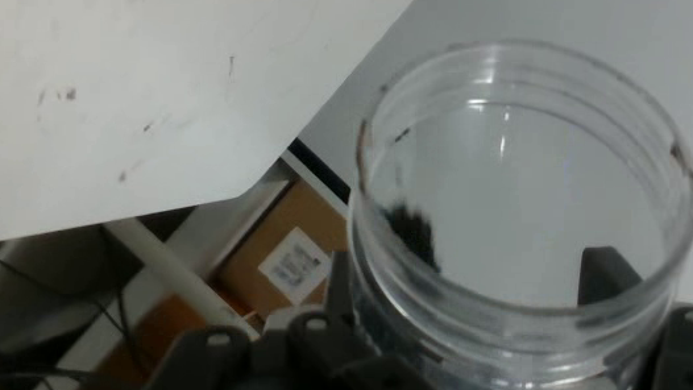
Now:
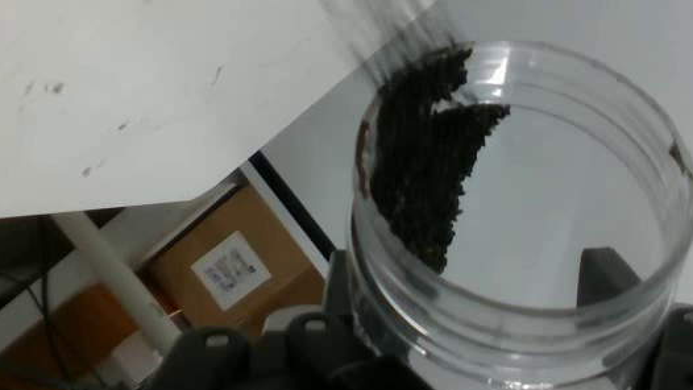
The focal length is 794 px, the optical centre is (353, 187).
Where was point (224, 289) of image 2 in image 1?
[293, 285]
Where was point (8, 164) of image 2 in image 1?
[39, 176]
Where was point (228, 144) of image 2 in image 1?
[261, 135]
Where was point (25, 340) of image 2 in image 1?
[111, 359]
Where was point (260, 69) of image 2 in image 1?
[275, 53]
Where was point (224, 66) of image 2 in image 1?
[237, 54]
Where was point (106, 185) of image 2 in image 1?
[144, 189]
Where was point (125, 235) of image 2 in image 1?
[189, 244]
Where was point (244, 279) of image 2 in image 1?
[311, 273]
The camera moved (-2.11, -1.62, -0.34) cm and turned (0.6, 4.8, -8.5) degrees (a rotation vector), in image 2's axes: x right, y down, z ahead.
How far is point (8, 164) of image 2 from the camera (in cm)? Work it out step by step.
Match in image 1: (39, 176)
Lens distortion: small
Without the rotation = (39, 176) rotated by (-0.6, -4.8, 8.5) degrees = (-36, 131)
Parallax in x = -36 - 8 = -44 px
Pixels from centre = -36 - 353 = -389 px
Depth = (focal length * move right - pixels from centre * move ahead) / parallax = (794 * (-2.11) - (-389) * (-0.34)) / (-44) = (-1675.34 - 132.26) / (-44) = -1807.6 / (-44) = 41.1 cm
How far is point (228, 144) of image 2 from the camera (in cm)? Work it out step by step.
Match in image 1: (261, 135)
Lens distortion: small
Without the rotation = (261, 135) rotated by (-0.6, -4.8, 8.5) degrees = (201, 125)
Parallax in x = 201 - 228 = -27 px
Pixels from centre = 201 - 353 = -152 px
Depth = (focal length * move right - pixels from centre * move ahead) / parallax = (794 * (-2.11) - (-152) * (-0.34)) / (-27) = (-1675.34 - 51.68) / (-27) = -1727.02 / (-27) = 64.0 cm
